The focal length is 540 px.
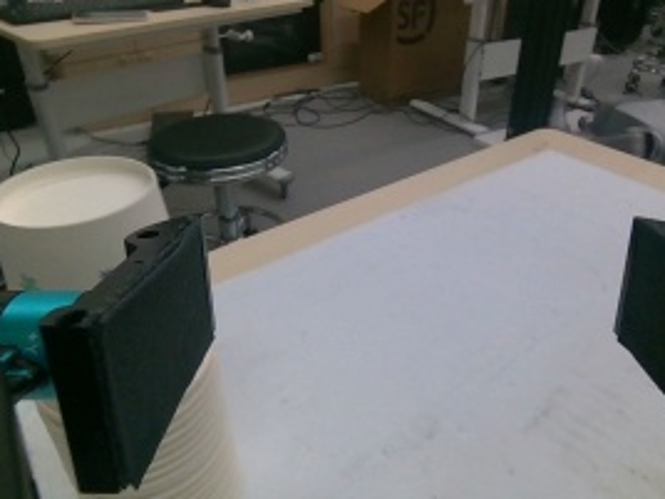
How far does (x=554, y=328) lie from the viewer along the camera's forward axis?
0.386 metres

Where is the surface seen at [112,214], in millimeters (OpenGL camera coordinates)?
(-69, 11, -174)

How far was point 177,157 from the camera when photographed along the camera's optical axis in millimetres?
1173

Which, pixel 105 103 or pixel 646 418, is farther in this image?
pixel 105 103

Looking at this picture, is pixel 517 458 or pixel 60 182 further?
pixel 517 458

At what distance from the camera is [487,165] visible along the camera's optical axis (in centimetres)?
66.3

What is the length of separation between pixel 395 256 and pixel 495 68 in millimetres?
2038

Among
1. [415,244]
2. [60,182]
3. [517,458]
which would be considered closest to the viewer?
[60,182]

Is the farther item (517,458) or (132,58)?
(132,58)

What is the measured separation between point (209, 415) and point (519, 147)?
1.994ft

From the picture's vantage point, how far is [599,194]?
0.562 m

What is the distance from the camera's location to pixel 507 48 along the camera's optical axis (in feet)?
7.293

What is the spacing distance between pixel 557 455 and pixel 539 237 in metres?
0.239

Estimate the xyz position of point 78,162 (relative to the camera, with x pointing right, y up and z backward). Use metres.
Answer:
(-0.095, 0.033, -0.207)

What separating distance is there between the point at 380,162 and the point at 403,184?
1.555 m

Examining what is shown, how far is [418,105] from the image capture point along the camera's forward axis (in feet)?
8.521

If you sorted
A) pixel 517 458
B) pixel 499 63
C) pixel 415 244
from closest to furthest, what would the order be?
pixel 517 458 → pixel 415 244 → pixel 499 63

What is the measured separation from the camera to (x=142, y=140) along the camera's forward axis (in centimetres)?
238.0

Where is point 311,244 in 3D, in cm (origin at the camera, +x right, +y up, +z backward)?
(-1.8, 0.5, -49.1)

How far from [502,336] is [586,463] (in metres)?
0.107

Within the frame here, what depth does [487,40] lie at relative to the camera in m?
2.190

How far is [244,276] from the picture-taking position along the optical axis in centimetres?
45.0

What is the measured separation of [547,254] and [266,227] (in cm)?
125.1
